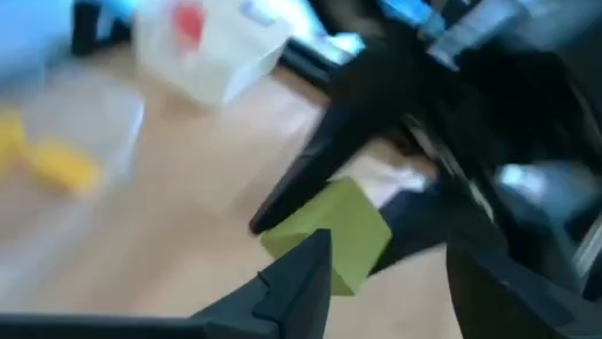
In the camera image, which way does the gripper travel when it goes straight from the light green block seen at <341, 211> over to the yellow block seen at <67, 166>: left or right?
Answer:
left
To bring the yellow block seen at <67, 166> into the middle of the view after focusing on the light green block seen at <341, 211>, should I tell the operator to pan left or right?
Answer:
left
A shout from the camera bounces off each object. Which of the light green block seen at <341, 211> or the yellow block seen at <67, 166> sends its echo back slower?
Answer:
the yellow block
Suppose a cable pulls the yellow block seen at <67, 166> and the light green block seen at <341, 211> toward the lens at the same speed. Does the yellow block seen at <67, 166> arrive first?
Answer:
no
